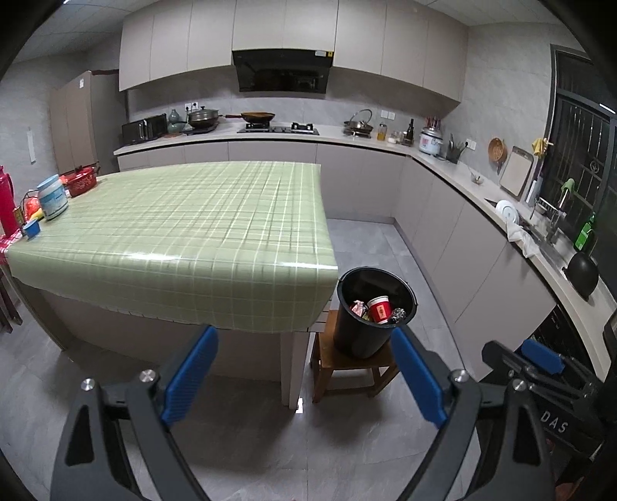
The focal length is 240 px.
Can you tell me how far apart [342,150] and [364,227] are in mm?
799

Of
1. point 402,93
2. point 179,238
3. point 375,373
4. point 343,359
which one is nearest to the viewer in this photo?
point 179,238

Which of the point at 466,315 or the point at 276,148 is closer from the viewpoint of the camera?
the point at 466,315

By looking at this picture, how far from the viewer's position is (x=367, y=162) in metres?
1.93

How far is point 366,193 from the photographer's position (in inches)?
84.34

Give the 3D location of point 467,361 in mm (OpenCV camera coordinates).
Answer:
(990, 588, 1030)

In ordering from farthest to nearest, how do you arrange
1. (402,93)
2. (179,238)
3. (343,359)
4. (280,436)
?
(402,93) > (280,436) > (343,359) > (179,238)

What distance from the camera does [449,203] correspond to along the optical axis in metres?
1.31

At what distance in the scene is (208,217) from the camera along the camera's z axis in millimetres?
472

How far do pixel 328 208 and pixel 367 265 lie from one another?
766 mm

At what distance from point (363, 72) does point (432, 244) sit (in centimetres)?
175.1

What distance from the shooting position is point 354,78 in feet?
6.06

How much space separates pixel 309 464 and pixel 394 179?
227.3cm

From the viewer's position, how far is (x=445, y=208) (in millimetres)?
1354

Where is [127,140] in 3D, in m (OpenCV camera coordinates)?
(-1.981, -1.398, 1.875)

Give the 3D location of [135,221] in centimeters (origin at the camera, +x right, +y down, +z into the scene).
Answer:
(-39.6, -9.9, 46.1)

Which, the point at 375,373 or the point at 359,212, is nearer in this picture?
the point at 375,373

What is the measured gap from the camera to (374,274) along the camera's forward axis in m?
0.73

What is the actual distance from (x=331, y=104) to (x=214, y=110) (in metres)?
1.23

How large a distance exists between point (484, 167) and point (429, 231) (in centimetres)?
85.5

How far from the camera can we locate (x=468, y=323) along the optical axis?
1090mm

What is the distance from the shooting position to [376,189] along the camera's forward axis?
210.2 cm

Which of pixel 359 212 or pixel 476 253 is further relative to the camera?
pixel 359 212
